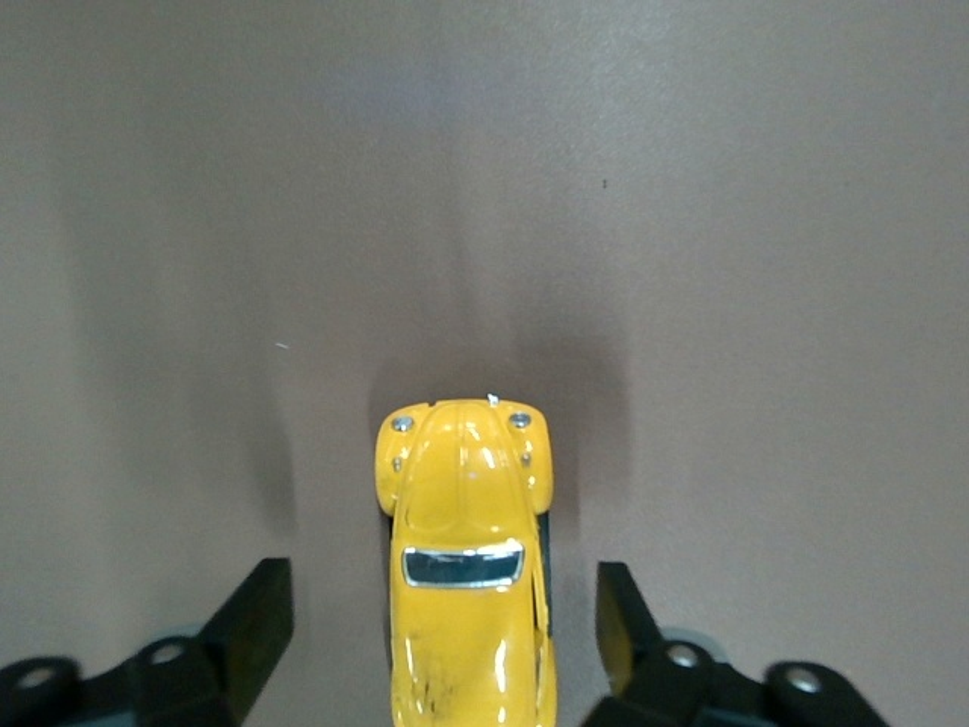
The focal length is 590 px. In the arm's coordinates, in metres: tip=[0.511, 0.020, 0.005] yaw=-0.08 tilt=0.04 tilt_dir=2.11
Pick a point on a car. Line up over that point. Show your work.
Car: at (464, 561)
Where the gripper would land: (449, 579)
Offset right in the picture: about 0.006 m
Offset up in the picture: about 0.017 m
Picture right, in the arm's axes = (cos(yaw), sin(yaw)) = (cos(-0.08), sin(-0.08)) = (0.997, -0.080)
Picture up, in the arm's axes = (-sin(yaw), cos(yaw)) = (0.080, 0.997)
Move = offset right * picture right + offset up * picture up = 0.006 * (0.997, -0.080) + 0.017 * (0.080, 0.997) = (0.007, 0.016) m
Goal = tip + move = (0.511, 0.020) + (0.007, 0.016) = (0.518, 0.036) m
Distance to move = sqrt(0.007^2 + 0.016^2) = 0.017 m
Lined up to begin with (within 0.02 m)? 0.017 < 0.02, so yes
